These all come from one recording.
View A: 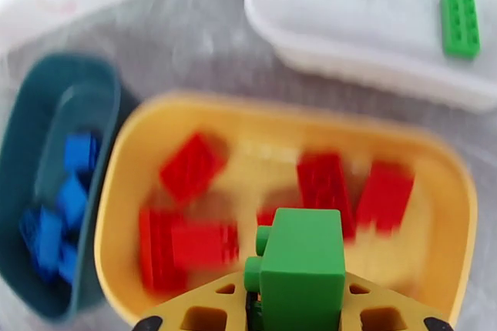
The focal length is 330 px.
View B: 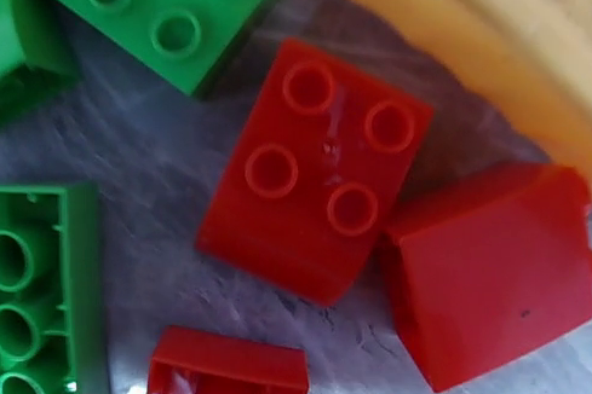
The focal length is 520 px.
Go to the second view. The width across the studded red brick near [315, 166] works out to 3.0 cm.
